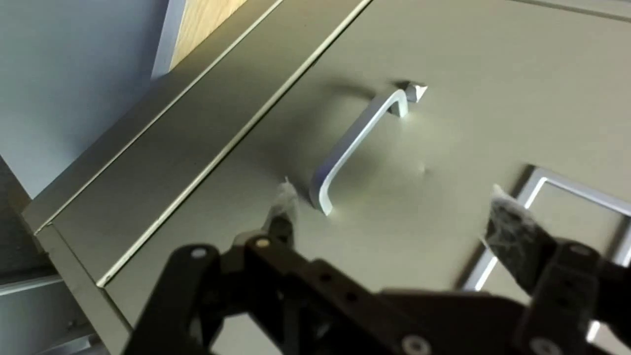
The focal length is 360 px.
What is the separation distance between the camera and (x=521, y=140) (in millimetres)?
217

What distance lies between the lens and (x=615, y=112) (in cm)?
21.1

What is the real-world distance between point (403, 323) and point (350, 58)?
261 millimetres

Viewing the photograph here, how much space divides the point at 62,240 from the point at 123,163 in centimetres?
7.3

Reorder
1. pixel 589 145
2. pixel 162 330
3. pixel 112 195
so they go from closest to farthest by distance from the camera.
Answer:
pixel 162 330, pixel 589 145, pixel 112 195

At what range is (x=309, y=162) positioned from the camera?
0.827ft

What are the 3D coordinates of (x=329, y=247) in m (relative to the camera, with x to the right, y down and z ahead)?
(0.006, 0.041, 0.214)

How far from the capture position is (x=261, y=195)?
24.8 cm

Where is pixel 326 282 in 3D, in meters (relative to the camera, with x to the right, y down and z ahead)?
(0.002, 0.026, 0.089)

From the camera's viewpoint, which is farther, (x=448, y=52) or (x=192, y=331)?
(x=448, y=52)

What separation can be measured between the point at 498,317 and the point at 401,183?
0.14 m

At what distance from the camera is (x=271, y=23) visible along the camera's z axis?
0.36 m

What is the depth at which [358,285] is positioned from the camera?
0.09m

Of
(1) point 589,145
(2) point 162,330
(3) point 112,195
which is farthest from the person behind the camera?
(3) point 112,195

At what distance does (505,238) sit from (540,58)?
165 mm

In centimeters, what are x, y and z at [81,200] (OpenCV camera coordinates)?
(-19.0, 1.8, 29.0)

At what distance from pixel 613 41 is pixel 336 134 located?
0.19m

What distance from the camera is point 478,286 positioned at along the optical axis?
178 mm

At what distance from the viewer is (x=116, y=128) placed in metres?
0.33

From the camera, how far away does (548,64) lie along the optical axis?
0.24 meters

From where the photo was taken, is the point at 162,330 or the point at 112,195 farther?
the point at 112,195

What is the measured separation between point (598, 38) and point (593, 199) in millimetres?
127
